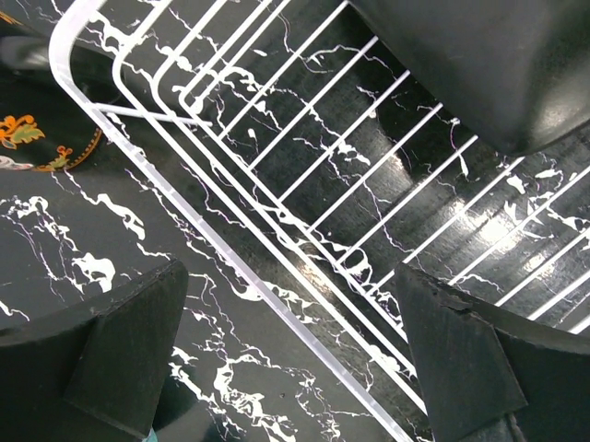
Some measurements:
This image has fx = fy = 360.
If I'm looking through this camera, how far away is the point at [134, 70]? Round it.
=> Roughly 0.28 m
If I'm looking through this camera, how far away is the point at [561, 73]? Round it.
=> Roughly 0.13 m
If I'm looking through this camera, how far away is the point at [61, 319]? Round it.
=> Roughly 0.08 m
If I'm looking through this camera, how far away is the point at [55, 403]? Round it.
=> Roughly 0.07 m
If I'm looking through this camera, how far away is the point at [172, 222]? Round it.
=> Roughly 0.29 m
